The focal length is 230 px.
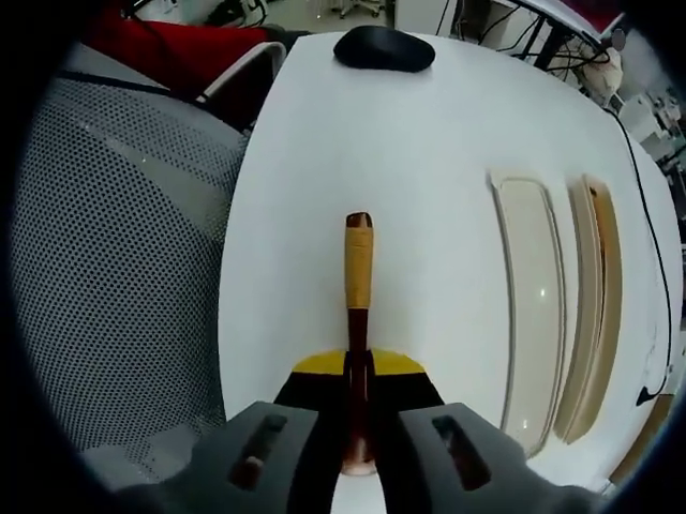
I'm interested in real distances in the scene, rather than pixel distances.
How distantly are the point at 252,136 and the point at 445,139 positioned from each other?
15.3 cm

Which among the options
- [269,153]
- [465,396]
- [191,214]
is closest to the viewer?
[465,396]

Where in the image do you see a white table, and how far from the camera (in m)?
[429, 182], 0.137 m

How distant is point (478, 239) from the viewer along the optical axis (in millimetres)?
128

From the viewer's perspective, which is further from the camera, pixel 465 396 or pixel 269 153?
pixel 269 153

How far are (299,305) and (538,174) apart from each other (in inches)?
8.15

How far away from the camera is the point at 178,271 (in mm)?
123

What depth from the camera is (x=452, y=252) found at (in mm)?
127

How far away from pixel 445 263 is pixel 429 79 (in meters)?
0.171

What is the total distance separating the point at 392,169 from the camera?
0.141 m

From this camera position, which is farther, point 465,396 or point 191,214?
point 191,214

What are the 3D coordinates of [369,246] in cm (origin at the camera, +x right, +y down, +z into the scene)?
(0.8, -0.2, 12.3)

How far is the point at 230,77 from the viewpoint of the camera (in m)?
0.359

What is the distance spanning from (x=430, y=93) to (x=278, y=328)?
21.6cm

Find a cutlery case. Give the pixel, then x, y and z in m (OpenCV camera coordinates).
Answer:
(531, 300), at (0.118, 0.034, 0.116)

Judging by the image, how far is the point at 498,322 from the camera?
0.381 feet

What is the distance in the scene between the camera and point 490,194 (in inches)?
5.23

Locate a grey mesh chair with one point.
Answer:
[118, 246]

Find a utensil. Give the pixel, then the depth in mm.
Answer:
[358, 278], 122 mm

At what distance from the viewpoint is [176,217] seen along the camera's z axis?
4.75 inches

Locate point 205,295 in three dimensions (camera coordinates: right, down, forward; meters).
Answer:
(-0.118, 0.035, 0.148)
